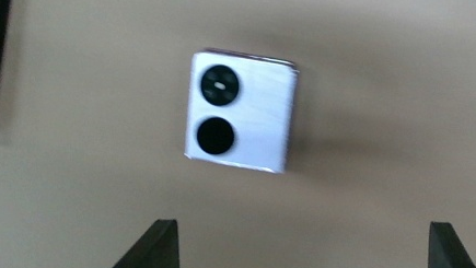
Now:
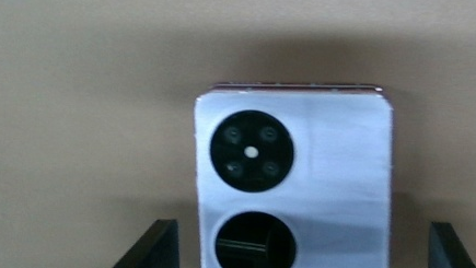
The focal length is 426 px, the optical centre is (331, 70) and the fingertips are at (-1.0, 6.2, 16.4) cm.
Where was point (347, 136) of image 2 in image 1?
[268, 85]
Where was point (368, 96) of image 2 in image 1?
[281, 66]
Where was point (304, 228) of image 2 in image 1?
[241, 128]
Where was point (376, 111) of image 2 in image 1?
[284, 74]
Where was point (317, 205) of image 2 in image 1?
[249, 117]
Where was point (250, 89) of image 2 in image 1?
[223, 53]
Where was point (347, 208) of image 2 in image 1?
[264, 121]
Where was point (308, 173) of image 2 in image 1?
[246, 101]
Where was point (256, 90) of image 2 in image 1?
[227, 54]
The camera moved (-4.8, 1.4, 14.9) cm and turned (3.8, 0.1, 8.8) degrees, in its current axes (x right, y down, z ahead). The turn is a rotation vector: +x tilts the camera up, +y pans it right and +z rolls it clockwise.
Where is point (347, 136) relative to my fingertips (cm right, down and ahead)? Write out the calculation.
Same point in image 1: (268, 85)
Lens distortion: small
Corrected for the turn = (268, 85) rotated by (-3.8, -0.1, -8.8) degrees = (272, 123)
Disparity in x = 272 − 347 = -75 px
Pixels from centre = 272 − 331 = -59 px
Depth = (focal length × move right − pixels from centre × move ahead) ÷ disparity = (426 × (-4.8) − (-59) × 14.9) ÷ (-75) = (-2044.8 − (-879.1)) ÷ (-75) = -1165.7 ÷ (-75) = 15.5 cm
Right of the camera = (x − centre x) × depth ÷ focal length = (347 − 331) × 15.5 ÷ 426 = 0.6 cm
Down from the camera = (y − centre y) × depth ÷ focal length = (136 − 70) × 15.5 ÷ 426 = 2.4 cm
Offset = (right, down, depth) − fingertips = (0.6, 2.4, 15.5) − (-1.0, 6.2, 16.4) = (1.6, -3.8, -0.9) cm
Would closing now pinch that exact spot? no
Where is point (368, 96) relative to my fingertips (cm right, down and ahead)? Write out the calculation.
Same point in image 1: (281, 66)
Lens distortion: small
Corrected for the turn = (281, 66) rotated by (-3.8, -0.1, -8.8) degrees = (282, 102)
Disparity in x = 282 − 368 = -86 px
Pixels from centre = 282 − 331 = -49 px
Depth = (focal length × move right − pixels from centre × move ahead) ÷ disparity = (426 × (-4.8) − (-49) × 14.9) ÷ (-86) = (-2044.8 − (-730.1)) ÷ (-86) = -1314.7 ÷ (-86) = 15.3 cm
Right of the camera = (x − centre x) × depth ÷ focal length = (368 − 331) × 15.3 ÷ 426 = 1.3 cm
Down from the camera = (y − centre y) × depth ÷ focal length = (96 − 70) × 15.3 ÷ 426 = 0.9 cm
Offset = (right, down, depth) − fingertips = (1.3, 0.9, 15.3) − (-1.0, 6.2, 16.4) = (2.3, -5.3, -1.1) cm
Would closing now pinch that exact spot? no
